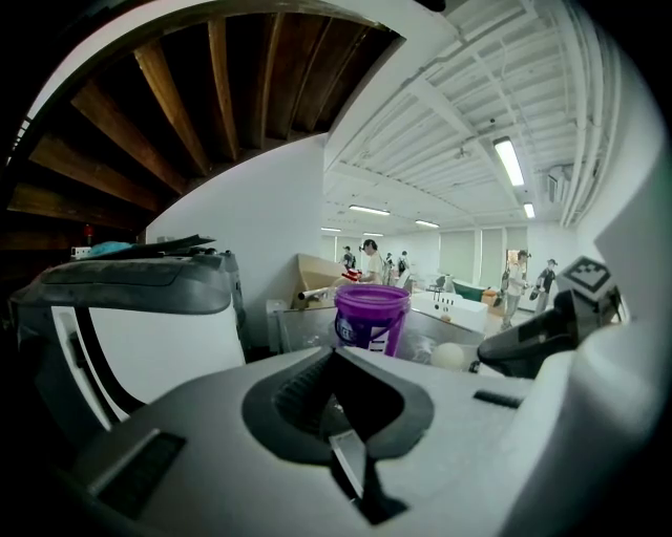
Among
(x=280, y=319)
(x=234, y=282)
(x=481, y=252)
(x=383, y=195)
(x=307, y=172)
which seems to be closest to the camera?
(x=280, y=319)

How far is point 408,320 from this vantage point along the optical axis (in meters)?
0.563

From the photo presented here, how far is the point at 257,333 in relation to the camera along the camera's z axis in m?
1.426

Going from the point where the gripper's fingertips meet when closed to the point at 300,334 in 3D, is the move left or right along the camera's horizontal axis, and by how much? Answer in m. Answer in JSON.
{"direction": "left", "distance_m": 0.106}

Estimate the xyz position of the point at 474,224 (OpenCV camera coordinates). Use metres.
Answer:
(4.656, -1.464, 4.150)

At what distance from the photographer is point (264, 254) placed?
1.400m

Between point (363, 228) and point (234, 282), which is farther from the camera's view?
point (363, 228)

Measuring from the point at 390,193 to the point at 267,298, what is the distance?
327.4 cm

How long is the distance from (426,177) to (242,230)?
304.3 cm

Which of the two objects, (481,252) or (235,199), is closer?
(235,199)

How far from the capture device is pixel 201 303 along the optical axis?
0.248 meters

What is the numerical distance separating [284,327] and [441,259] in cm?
632.7

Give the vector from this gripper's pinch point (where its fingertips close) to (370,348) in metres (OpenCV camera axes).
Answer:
(0.061, 0.099, 0.169)

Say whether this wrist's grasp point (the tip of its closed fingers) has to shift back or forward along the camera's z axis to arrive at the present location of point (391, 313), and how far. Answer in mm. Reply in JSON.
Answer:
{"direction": "forward", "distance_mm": 155}

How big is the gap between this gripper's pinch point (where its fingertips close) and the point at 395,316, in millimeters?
190

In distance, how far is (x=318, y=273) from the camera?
1456 mm

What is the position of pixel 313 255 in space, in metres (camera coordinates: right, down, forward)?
(-0.214, -0.141, 1.635)

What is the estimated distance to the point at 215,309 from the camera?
280 millimetres

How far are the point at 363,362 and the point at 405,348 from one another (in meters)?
0.370

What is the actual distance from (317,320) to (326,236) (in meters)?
5.100

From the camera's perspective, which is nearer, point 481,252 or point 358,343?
point 358,343

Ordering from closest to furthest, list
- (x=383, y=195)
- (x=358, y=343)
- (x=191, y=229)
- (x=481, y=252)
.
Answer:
(x=358, y=343) → (x=191, y=229) → (x=383, y=195) → (x=481, y=252)

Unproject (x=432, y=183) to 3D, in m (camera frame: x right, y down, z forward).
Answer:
(1.892, -1.661, 2.547)

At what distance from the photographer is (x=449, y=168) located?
1943 mm

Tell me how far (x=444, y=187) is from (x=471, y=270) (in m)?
3.346

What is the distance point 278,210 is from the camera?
140.4 cm

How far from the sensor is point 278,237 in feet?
4.729
